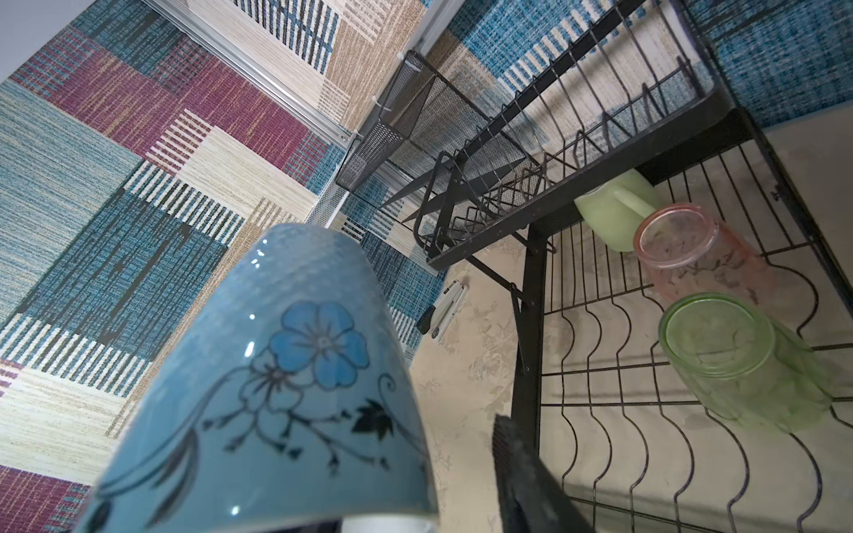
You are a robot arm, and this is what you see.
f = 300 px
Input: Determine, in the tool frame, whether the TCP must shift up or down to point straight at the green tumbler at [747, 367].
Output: down
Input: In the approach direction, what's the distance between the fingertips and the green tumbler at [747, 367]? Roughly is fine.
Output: 0.09 metres
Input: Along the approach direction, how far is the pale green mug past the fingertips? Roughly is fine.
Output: 0.29 metres
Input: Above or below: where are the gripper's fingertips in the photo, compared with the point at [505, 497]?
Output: above
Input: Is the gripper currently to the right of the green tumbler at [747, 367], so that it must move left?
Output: no
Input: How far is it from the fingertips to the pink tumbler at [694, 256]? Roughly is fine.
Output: 0.29 metres
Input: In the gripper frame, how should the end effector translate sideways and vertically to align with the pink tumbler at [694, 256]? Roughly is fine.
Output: right by 0.23 metres; down by 0.02 metres
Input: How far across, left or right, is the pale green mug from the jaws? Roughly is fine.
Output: right by 0.23 metres
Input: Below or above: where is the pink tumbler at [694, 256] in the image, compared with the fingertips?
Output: above
